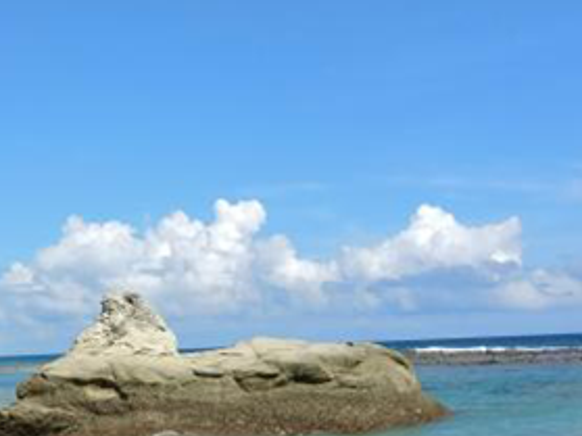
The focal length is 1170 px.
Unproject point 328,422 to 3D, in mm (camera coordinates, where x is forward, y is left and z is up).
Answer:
(23390, -748, -4080)

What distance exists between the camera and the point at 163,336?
29.1m

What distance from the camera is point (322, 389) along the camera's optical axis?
78.3 ft

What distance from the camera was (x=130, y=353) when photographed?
1089 inches

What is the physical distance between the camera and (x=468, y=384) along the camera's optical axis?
150 feet

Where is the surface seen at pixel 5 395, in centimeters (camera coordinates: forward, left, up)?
(4789, 1201, -746)

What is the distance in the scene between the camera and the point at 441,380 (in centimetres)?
5129

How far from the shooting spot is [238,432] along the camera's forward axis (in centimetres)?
2308

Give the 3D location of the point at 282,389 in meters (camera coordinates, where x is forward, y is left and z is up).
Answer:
(23.78, 0.17, -3.48)

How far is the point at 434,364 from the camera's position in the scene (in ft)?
246

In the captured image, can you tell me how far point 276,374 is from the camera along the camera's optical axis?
23.9 metres

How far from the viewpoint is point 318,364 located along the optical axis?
79.2 feet
